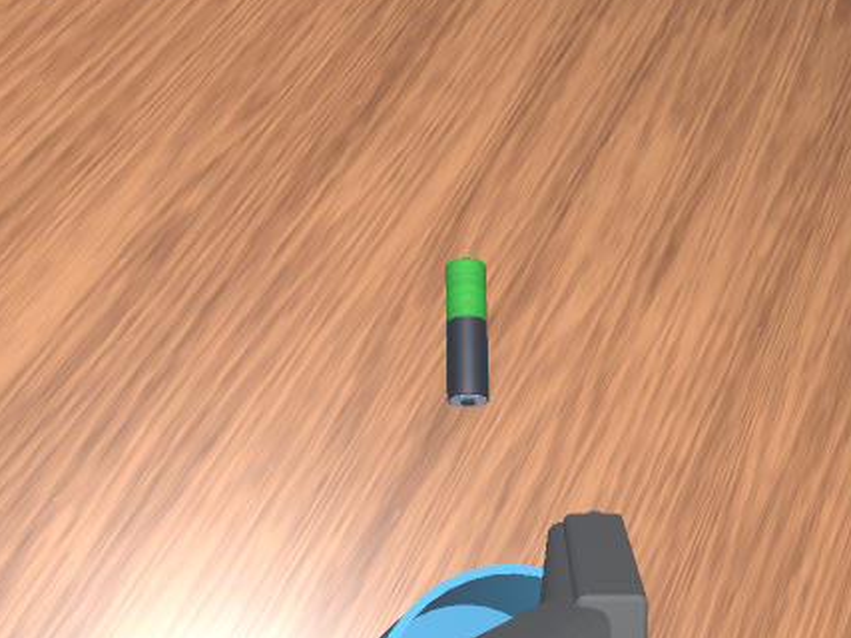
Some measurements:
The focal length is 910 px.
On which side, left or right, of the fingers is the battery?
left
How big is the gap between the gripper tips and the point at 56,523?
0.304 m
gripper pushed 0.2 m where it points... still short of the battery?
yes
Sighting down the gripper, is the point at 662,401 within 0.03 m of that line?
no
